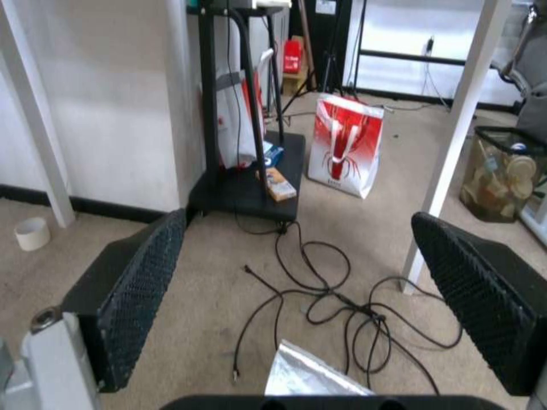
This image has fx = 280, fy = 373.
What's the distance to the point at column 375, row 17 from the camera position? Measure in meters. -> 2.44
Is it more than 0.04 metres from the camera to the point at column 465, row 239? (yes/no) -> yes
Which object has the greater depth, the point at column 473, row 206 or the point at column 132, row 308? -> point at column 473, row 206
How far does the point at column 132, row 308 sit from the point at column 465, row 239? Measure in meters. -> 0.11
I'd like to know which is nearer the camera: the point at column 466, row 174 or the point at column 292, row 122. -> point at column 466, row 174
